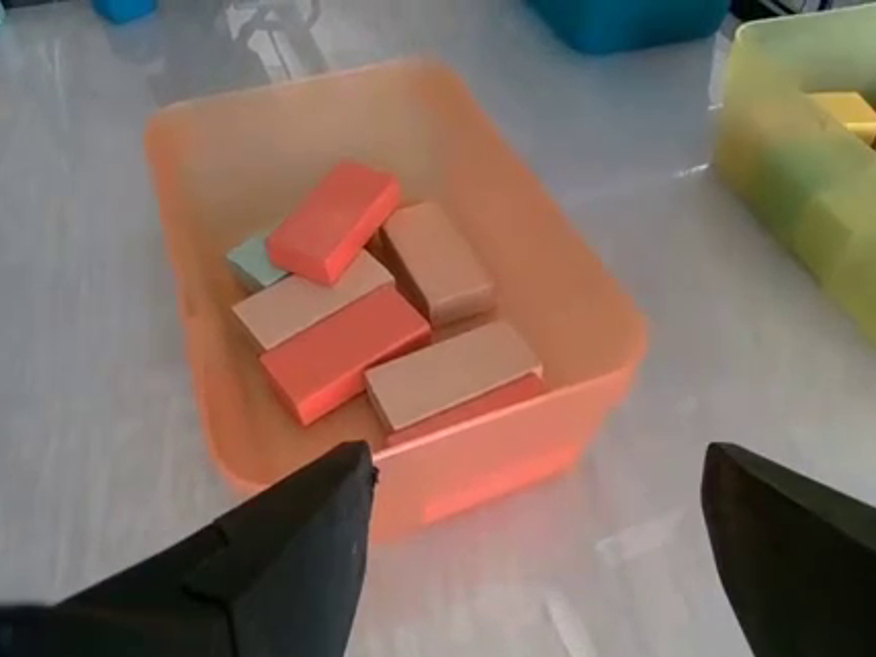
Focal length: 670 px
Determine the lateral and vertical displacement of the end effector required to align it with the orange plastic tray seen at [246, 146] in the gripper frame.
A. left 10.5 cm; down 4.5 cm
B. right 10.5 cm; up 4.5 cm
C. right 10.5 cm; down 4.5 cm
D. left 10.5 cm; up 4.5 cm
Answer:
D.
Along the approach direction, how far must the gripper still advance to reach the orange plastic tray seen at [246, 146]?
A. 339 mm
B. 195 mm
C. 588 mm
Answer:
B.
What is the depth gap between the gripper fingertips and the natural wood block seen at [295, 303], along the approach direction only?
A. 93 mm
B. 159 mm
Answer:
B.
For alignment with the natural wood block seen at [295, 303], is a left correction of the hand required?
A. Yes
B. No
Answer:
A.
